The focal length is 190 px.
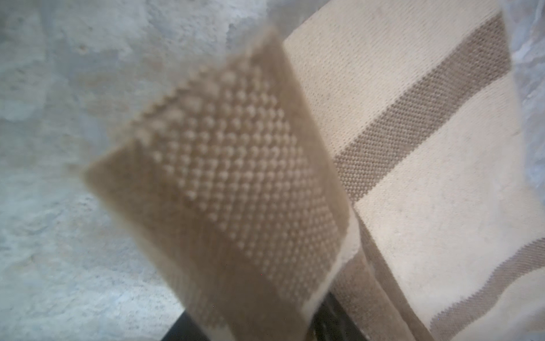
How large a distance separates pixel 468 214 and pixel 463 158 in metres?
0.04

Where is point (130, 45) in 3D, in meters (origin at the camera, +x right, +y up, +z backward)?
(-0.061, 0.050, -0.083)

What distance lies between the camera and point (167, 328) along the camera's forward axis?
0.10 m

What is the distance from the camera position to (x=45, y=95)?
77mm

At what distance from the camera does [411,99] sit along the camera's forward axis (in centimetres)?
9.9

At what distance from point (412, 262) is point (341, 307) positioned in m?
0.08

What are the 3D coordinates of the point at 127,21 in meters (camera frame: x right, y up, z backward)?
(-0.061, 0.059, -0.081)

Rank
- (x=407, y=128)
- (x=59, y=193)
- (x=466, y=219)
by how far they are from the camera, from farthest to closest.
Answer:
(x=466, y=219) > (x=407, y=128) > (x=59, y=193)

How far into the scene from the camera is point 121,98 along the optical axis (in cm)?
8.4

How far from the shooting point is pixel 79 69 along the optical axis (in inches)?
3.10

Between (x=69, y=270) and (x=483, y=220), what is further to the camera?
(x=483, y=220)

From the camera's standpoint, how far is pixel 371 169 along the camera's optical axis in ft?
0.34

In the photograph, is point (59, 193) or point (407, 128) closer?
point (59, 193)

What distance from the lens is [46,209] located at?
0.08m

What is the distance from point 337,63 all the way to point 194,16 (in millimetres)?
67

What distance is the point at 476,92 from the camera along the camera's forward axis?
0.355ft

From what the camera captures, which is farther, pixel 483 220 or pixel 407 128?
pixel 483 220

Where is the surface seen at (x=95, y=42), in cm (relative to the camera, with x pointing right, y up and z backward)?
(-7.3, 4.9, -7.9)

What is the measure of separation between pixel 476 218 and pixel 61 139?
0.23 meters

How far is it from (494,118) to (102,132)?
0.20m

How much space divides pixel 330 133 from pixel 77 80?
11.2cm

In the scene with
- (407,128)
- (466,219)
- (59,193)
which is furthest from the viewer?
(466,219)

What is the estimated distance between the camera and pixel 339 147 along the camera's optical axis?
0.317 feet
